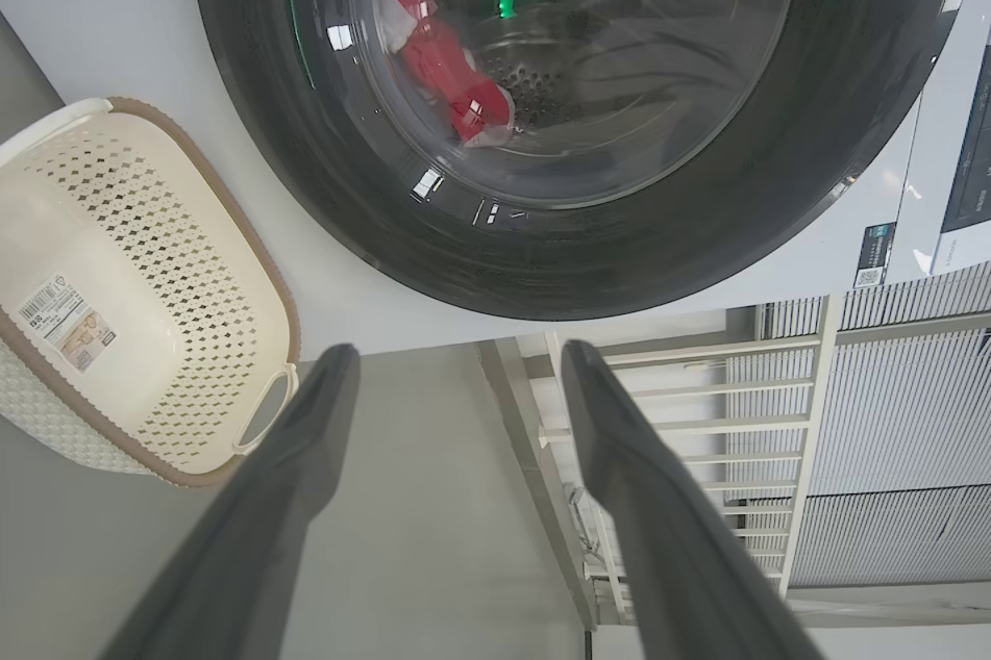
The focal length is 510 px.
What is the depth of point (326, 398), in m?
0.09
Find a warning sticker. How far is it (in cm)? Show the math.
Pixel: (67, 323)
Opposite edges: (36, 291), (98, 354)
Apparent size = √((98 − 36)² + (354 − 291)²) = 88 px
Actual size ≈ 7.6 cm
Distance = focal length × actual size ÷ apparent size = 510 × 7.6 ÷ 88 = 44.0 cm
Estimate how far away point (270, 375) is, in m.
0.52
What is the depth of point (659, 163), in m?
0.40
